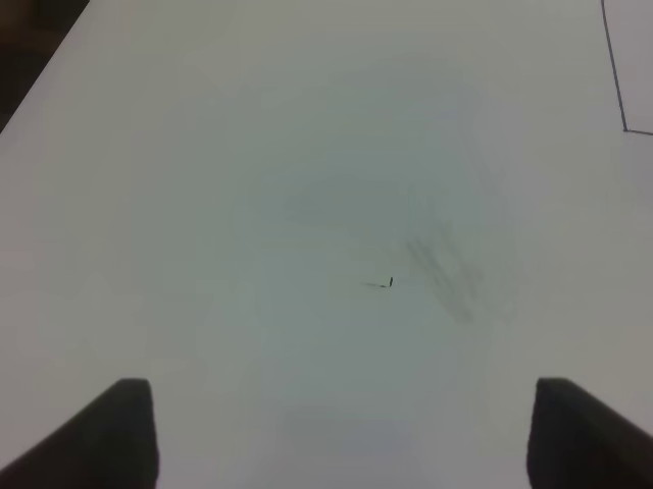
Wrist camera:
Prompt: Guess how far the spot at 430,121 is from the lens.
Response: Roughly 0.495 meters.

Prompt: What distance separates the spot at 273,293 from the camera?
Response: The spot at 273,293 sits about 0.402 meters away.

Prompt: Tell me the distance from the viewpoint to the spot at 578,149.
Response: Maybe 0.487 meters.

Prompt: From the spot at 578,149, how far is the spot at 28,208?
Response: 0.407 meters

